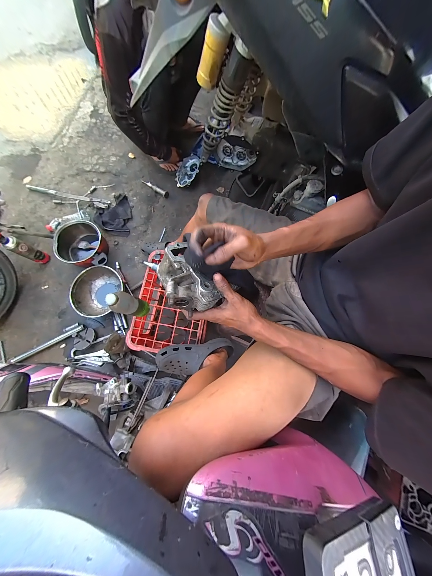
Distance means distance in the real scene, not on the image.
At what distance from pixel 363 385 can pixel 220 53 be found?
0.667 m

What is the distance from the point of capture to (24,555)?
11.4 cm

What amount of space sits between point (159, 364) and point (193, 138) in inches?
54.19

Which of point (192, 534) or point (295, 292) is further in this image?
point (295, 292)

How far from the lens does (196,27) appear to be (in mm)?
359

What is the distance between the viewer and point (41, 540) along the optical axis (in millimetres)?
119

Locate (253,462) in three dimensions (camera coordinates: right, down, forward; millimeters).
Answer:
(45, 206, 215)

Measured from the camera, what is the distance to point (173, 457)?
0.213 meters

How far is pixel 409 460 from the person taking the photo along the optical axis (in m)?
0.201

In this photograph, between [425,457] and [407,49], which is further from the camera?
[407,49]

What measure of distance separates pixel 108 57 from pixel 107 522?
46.02 inches

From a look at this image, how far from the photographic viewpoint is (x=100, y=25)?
2.026 feet

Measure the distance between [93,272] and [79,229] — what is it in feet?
0.940

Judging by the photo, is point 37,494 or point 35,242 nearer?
point 37,494

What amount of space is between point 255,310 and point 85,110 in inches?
77.09

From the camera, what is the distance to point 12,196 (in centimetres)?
111.8

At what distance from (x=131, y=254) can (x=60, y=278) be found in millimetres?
400

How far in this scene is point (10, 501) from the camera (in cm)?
13.1

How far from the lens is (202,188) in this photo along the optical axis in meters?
1.130

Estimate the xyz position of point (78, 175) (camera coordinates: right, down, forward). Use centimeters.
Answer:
(-87.1, -71.6, 115.6)

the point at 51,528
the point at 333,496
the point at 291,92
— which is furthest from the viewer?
the point at 291,92

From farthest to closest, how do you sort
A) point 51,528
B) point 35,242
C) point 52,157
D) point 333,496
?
1. point 52,157
2. point 35,242
3. point 333,496
4. point 51,528

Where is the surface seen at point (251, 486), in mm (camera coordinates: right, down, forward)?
(38, 211, 194)
